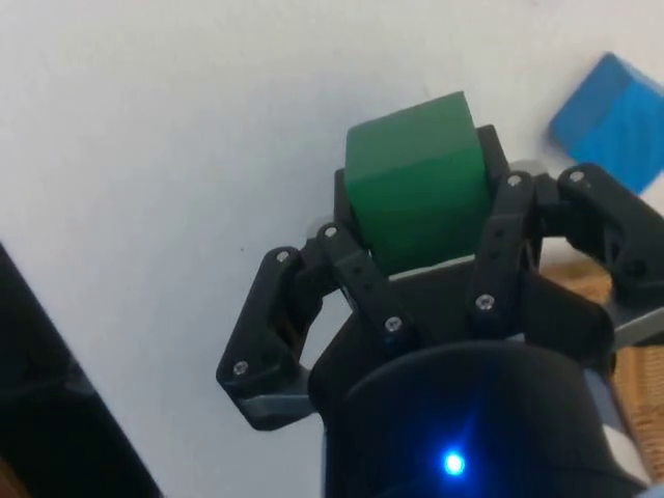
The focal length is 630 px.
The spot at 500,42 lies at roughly 36 cm from the camera.
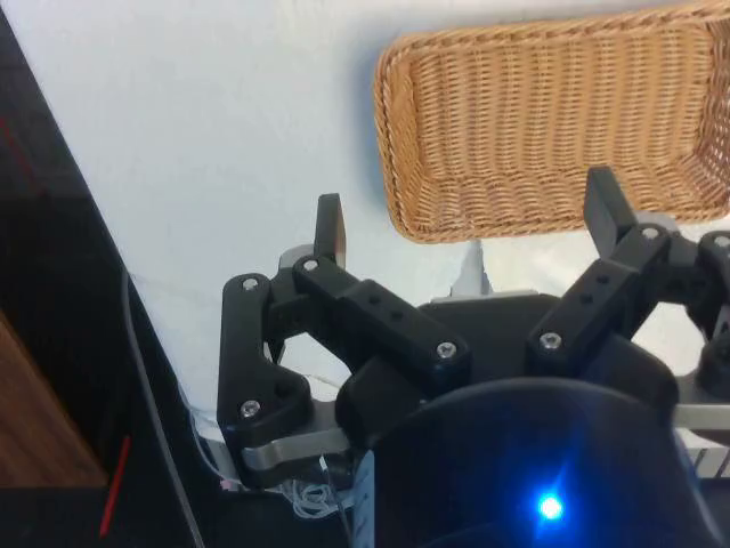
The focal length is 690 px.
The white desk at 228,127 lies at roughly 61 cm from the camera.
